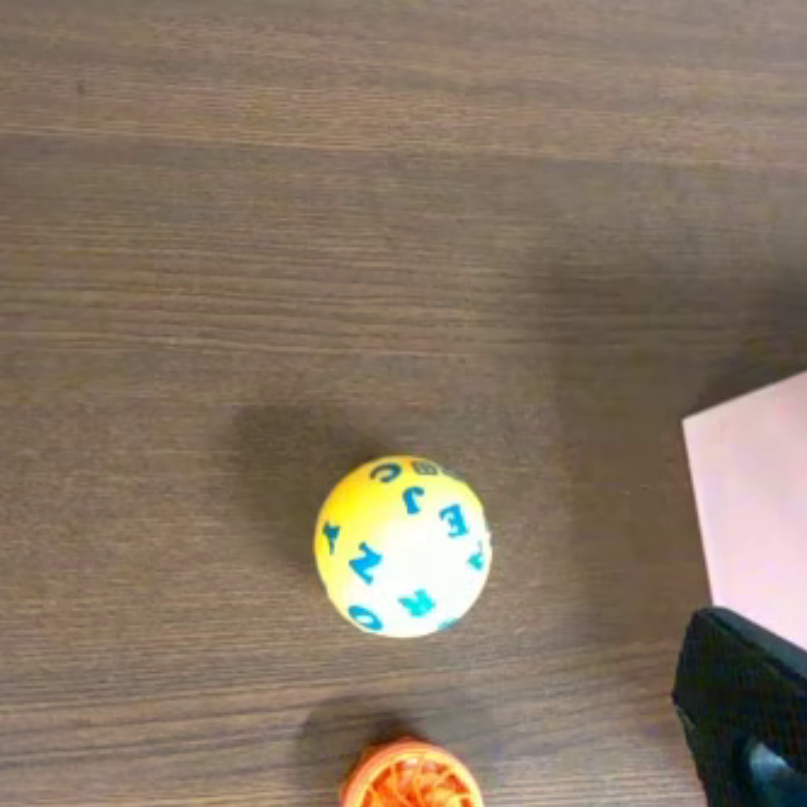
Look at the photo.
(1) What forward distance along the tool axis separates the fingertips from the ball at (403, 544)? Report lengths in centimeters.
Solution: The ball at (403, 544) is 14.7 centimeters ahead.
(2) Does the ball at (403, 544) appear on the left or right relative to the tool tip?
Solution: I'd say right.
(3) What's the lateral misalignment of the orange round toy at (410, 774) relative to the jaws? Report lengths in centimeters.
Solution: 3.6 centimeters right to line up with the orange round toy at (410, 774).
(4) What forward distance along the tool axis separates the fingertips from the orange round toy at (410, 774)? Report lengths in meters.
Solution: Approximately 0.124 meters.
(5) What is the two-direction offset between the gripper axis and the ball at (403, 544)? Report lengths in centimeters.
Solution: The alignment correction needed for the ball at (403, 544) in the end effector's frame is 3.1 centimeters right and 9.8 centimeters down.
